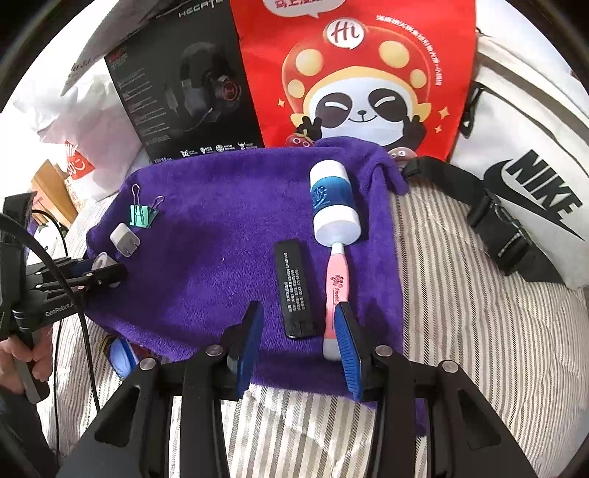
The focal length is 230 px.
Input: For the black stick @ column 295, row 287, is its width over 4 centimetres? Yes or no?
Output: No.
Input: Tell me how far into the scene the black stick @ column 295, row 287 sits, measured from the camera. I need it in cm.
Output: 15.8 centimetres.
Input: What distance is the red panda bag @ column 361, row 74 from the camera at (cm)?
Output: 15.6 centimetres.
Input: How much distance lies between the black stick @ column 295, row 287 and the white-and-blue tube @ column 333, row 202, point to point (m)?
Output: 0.068 metres.
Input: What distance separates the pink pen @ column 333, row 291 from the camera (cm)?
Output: 15.2 centimetres.
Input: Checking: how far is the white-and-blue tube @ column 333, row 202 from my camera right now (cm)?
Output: 16.5 centimetres.
